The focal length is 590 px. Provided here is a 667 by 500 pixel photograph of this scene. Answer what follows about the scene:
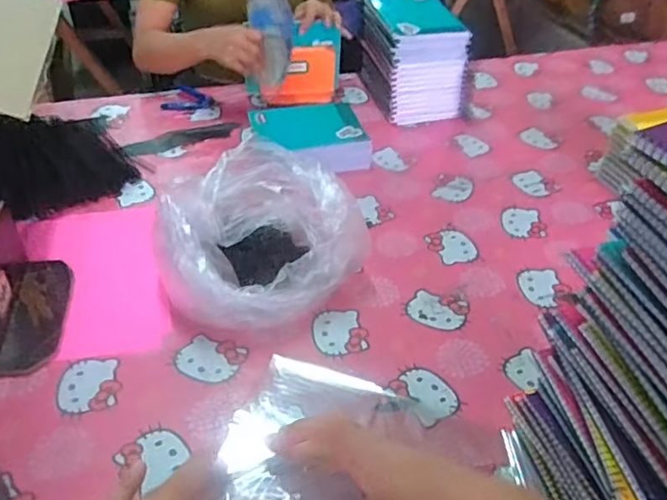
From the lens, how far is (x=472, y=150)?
118.4cm

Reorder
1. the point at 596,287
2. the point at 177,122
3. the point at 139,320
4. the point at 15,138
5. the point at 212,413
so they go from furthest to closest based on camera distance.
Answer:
the point at 177,122, the point at 15,138, the point at 139,320, the point at 212,413, the point at 596,287

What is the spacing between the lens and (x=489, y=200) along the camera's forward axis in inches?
41.90

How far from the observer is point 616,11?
7.913ft

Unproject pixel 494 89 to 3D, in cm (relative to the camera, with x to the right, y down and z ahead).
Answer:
(37.2, -37.3, 138.1)

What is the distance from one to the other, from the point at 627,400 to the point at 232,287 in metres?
0.46

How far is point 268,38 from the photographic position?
113.4cm

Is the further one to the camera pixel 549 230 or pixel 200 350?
pixel 549 230

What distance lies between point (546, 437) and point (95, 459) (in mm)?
485

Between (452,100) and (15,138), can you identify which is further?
(452,100)

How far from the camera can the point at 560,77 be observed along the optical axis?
1.46 meters

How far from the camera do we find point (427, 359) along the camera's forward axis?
2.571 feet

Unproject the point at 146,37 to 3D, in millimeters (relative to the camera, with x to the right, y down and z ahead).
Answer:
(-395, -448, 1259)

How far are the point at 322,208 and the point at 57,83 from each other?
2.12 m

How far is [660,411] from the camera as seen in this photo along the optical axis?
44.6 cm

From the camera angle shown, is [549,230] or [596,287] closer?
[596,287]

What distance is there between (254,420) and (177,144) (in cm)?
64.7

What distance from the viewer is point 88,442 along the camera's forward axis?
0.67m

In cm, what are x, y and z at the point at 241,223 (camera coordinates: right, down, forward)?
(-13.7, -3.9, 88.0)

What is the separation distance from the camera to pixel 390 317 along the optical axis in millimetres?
834

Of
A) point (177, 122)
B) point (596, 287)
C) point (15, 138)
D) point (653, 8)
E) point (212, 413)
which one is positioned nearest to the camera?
point (596, 287)

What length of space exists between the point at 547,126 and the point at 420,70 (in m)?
0.32

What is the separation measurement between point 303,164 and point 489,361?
393 mm
